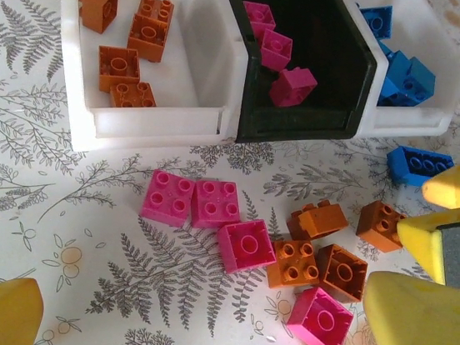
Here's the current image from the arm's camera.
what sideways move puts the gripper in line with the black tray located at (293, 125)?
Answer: 7.8 cm right
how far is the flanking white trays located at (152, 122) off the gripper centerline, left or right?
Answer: 3.3 cm left
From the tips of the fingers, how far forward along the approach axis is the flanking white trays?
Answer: 14.9 cm
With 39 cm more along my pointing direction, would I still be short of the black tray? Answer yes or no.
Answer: no
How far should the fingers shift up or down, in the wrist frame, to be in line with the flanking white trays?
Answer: 0.5 cm up
